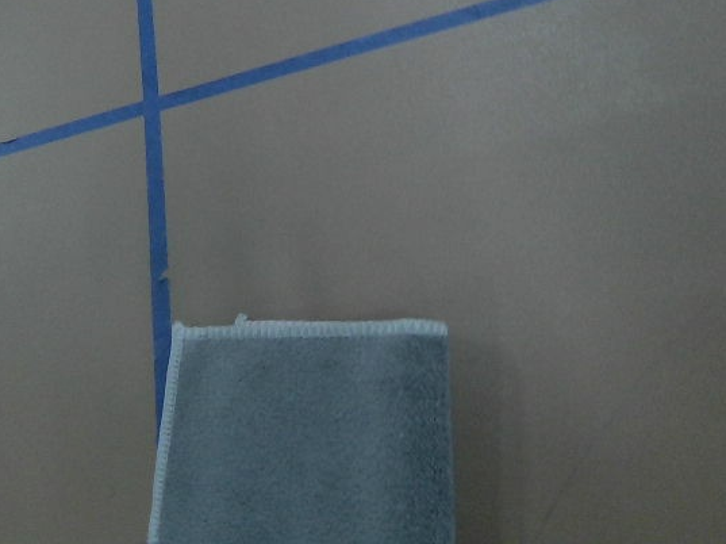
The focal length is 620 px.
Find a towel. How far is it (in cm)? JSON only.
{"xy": [304, 435], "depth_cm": 27.0}
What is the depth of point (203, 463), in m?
0.278
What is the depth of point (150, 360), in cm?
30.4
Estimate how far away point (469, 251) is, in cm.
28.3
